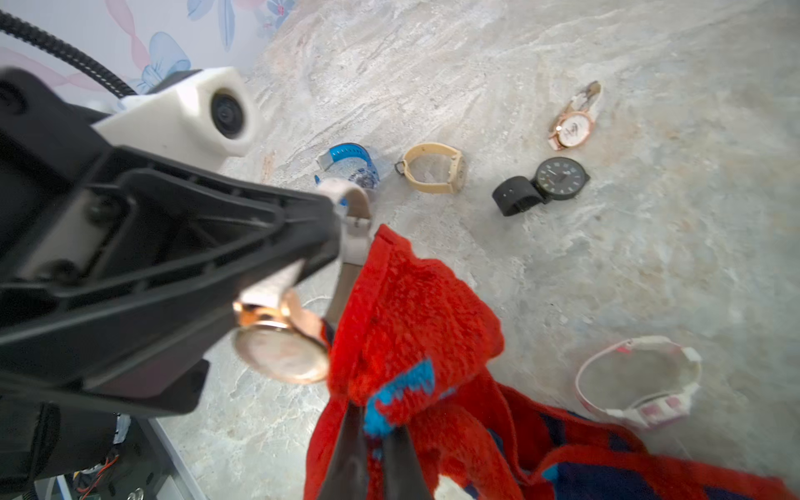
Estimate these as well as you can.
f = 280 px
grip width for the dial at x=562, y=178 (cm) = 4
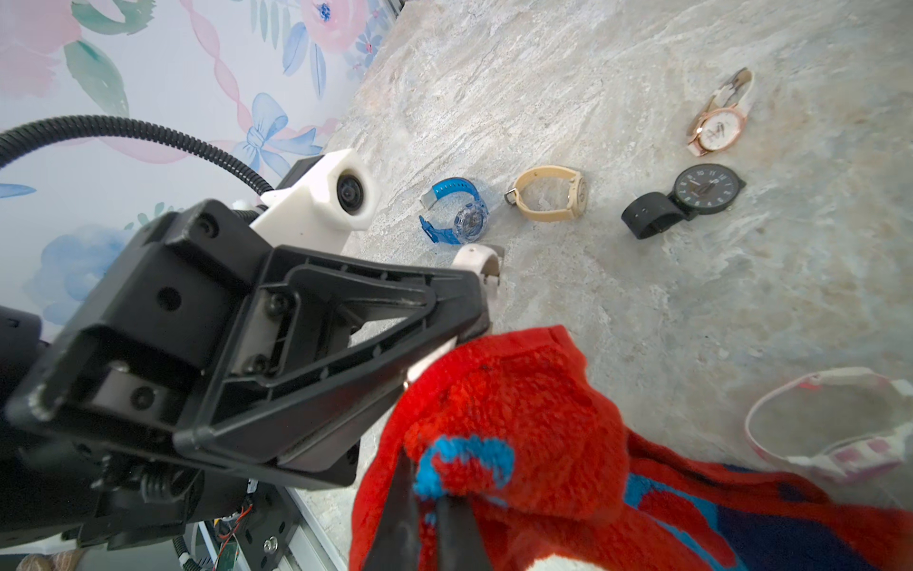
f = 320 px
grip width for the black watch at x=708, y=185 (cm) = 3
